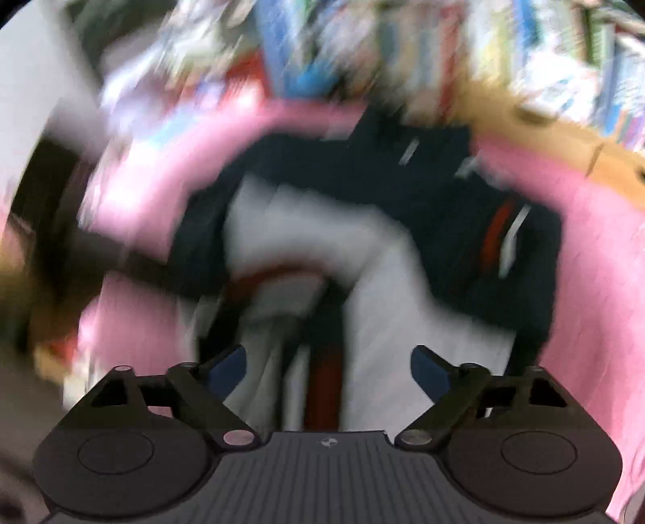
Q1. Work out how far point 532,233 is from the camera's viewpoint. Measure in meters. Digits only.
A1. 0.239

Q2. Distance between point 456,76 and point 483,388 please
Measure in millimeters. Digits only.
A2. 467

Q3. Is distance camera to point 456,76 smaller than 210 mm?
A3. no

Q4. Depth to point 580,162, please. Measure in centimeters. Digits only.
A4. 33.2

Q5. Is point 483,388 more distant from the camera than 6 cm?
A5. yes

